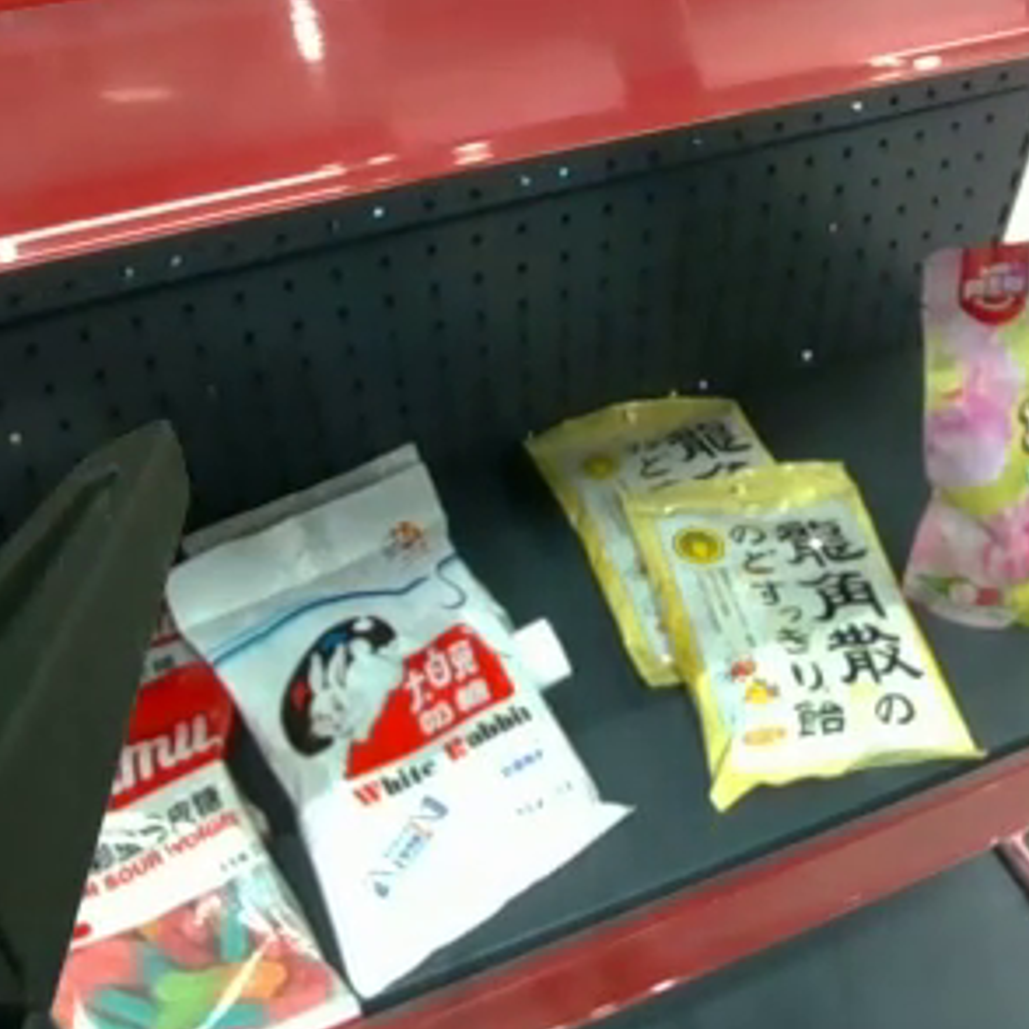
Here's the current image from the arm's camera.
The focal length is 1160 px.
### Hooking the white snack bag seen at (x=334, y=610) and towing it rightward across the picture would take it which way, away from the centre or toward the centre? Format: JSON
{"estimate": "toward the centre"}

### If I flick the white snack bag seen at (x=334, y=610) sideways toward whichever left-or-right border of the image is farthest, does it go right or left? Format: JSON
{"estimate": "right"}

